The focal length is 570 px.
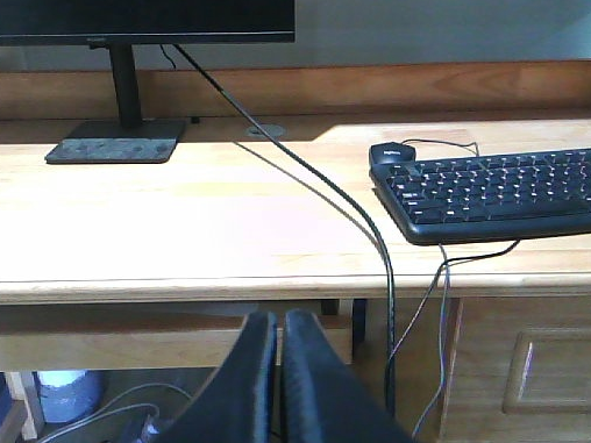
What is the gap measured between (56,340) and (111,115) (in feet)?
1.847

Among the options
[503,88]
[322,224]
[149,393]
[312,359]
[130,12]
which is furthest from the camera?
[149,393]

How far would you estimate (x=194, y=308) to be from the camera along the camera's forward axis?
58.8 cm

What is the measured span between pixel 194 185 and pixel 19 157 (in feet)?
0.978

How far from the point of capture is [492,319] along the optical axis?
0.595m

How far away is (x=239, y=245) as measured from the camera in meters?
0.612

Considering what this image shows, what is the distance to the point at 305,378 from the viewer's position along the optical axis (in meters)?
0.089

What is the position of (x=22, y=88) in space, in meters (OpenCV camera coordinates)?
(-0.485, -0.236, 1.007)

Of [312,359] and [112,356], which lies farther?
[112,356]

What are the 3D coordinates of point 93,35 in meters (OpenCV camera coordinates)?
(-0.282, -0.260, 0.791)

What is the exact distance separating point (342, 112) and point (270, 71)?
15.1 centimetres

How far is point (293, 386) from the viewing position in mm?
94

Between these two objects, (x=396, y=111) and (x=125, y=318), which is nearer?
(x=125, y=318)

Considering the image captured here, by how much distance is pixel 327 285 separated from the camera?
55.2 cm

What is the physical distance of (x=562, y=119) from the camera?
1.005 meters

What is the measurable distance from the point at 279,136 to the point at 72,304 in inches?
18.23

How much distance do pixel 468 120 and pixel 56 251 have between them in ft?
2.335

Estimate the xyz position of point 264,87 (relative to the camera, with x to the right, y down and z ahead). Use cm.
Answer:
(-5.6, -24.1, 102.6)

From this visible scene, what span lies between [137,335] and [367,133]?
52.7 centimetres

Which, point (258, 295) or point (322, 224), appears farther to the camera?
point (322, 224)

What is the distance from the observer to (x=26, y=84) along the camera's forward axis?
1003 millimetres

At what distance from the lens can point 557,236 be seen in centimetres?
62.2

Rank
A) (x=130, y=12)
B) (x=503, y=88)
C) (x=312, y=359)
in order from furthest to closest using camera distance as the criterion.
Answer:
(x=503, y=88), (x=130, y=12), (x=312, y=359)
